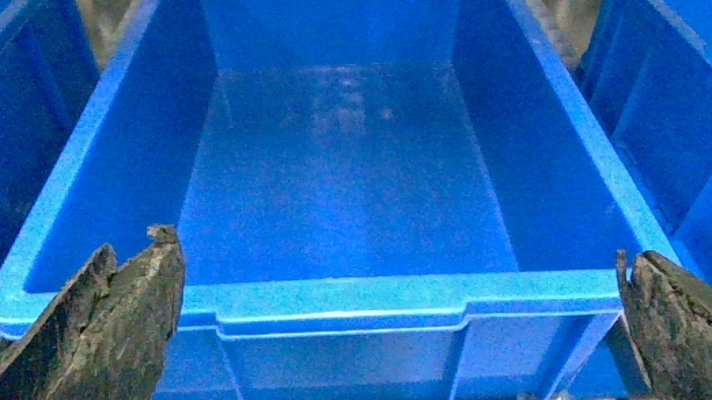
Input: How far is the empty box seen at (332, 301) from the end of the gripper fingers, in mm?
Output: Roughly 172 mm.
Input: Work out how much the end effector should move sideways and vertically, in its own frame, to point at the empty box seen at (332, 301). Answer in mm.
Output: Left by 21 mm, down by 128 mm.
